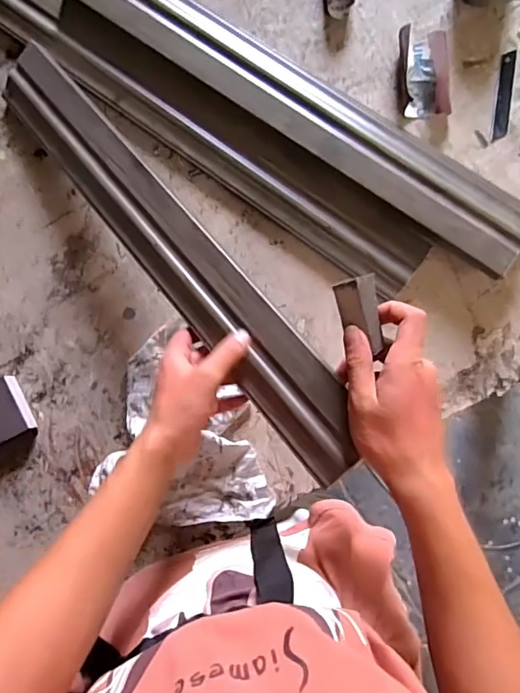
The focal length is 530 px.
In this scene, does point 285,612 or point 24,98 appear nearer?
point 285,612

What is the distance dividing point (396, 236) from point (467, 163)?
0.127 meters

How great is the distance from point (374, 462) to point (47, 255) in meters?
0.475

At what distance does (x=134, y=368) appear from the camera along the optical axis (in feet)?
2.014

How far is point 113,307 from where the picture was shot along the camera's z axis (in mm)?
640

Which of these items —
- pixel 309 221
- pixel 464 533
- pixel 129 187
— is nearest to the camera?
pixel 464 533

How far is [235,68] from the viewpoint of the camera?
614mm

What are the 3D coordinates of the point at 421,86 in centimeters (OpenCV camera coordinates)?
(18.8, -30.1, 62.6)

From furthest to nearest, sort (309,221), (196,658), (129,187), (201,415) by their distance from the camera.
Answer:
(309,221), (129,187), (201,415), (196,658)

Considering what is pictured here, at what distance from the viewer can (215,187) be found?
0.638 metres

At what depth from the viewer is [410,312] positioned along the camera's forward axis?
410mm

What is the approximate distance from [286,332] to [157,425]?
0.139 m

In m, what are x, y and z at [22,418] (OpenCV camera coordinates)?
(-0.277, 0.085, 0.617)

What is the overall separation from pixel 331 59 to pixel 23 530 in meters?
0.673

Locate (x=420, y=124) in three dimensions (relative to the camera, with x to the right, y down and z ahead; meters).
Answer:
(0.186, -0.257, 0.623)

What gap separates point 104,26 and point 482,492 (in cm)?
133.6

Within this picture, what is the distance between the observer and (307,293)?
619 mm

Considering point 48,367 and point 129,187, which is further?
point 48,367

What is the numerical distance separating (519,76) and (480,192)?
0.527 feet

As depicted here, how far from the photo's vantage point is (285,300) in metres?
0.624

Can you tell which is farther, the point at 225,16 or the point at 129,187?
the point at 225,16

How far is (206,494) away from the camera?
0.606m

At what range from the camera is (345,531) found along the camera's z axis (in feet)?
1.658
